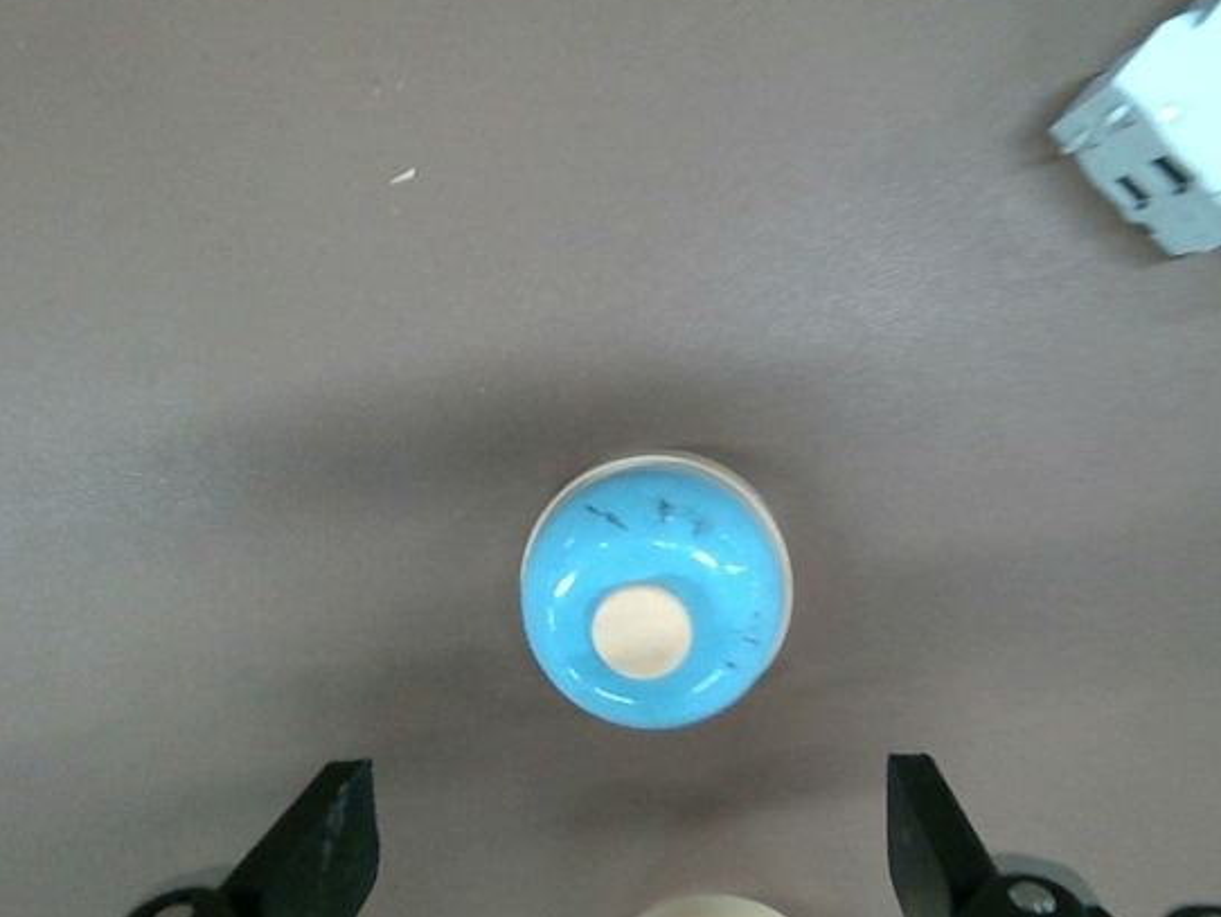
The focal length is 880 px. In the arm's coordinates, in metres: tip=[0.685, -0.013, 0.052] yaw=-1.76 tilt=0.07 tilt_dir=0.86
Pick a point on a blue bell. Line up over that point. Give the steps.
Blue bell: at (654, 618)
Spot straight below the gripper: (642, 727)
Offset right in the image ≈ 0.003 m
Offset up in the image ≈ 0.025 m
Image right, in the arm's axes = (cos(yaw), sin(yaw)) = (cos(-1.76), sin(-1.76)) = (-0.188, -0.982)
Image up, in the arm's axes = (-sin(yaw), cos(yaw)) = (0.982, -0.188)
Move = offset right × image right + offset up × image up = 0.003 × (-0.188, -0.982) + 0.025 × (0.982, -0.188) = (0.024, -0.008) m
Goal = tip + move = (0.685, -0.013) + (0.024, -0.008) = (0.709, -0.021) m
Length of the move = √(0.024² + (-0.008)²) = 0.025 m
Lined up to begin with (within 0.02 m)? 0.025 ≥ 0.02, so no
